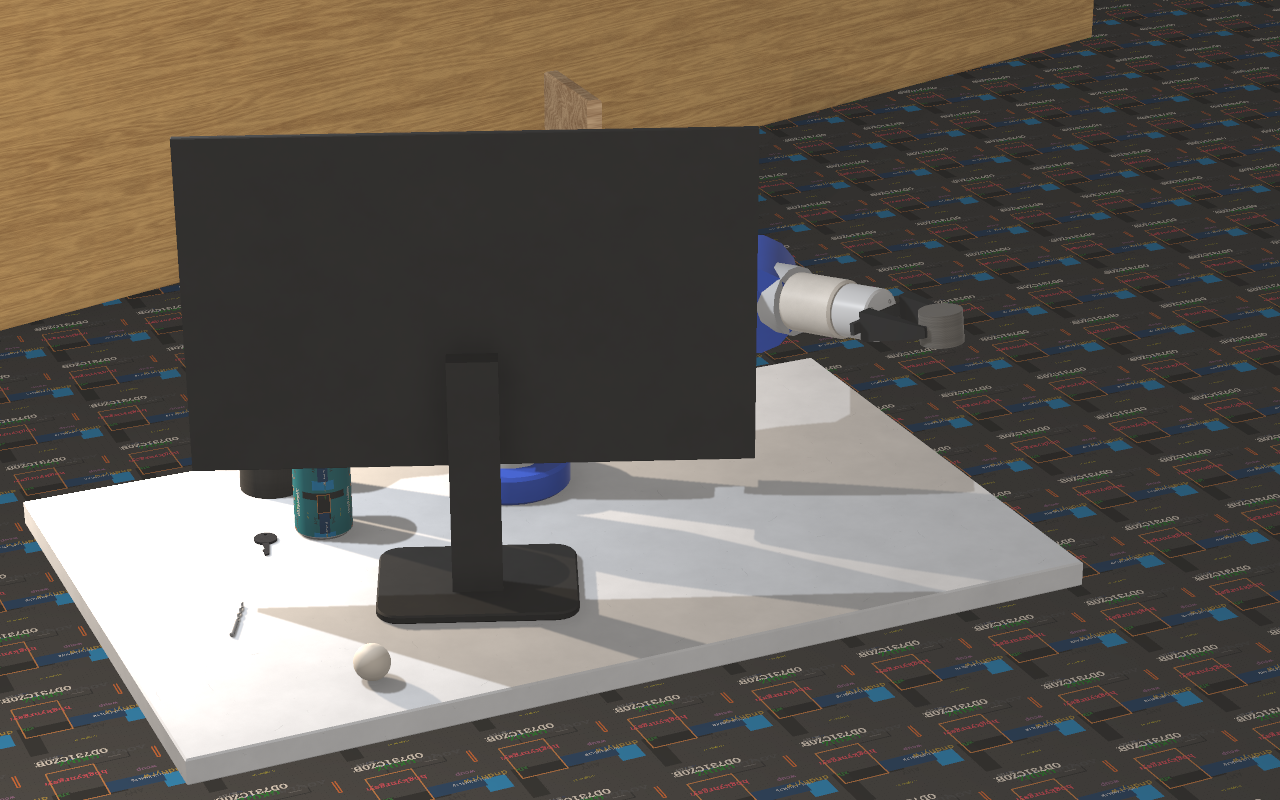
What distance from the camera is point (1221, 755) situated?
15.788 feet

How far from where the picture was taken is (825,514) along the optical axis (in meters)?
3.465

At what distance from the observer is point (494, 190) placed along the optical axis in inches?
122.53

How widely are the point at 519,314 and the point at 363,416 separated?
20.3cm

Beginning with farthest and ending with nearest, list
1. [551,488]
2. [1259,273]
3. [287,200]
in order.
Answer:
1. [1259,273]
2. [551,488]
3. [287,200]

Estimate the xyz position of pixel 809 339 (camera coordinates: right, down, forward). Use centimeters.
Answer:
(36.3, -12.9, 642.7)

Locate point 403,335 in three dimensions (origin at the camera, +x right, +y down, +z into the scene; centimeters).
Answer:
(-25.0, -6.8, 317.2)

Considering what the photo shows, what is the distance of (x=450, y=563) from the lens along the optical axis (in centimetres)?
332.9

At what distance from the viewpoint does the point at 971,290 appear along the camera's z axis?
668.8 centimetres

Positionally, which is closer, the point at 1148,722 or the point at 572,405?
the point at 572,405

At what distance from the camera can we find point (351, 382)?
3.190m

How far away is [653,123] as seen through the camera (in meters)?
7.518

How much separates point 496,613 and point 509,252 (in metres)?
0.392

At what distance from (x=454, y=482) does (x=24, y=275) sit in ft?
11.411

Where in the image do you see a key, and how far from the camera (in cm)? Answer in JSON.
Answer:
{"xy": [265, 541], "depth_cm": 339.7}

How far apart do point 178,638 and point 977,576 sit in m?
0.875

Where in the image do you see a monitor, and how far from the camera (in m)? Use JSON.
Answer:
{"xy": [469, 321], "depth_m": 3.169}

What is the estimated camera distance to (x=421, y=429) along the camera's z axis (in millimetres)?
3216

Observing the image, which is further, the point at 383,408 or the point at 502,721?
the point at 502,721
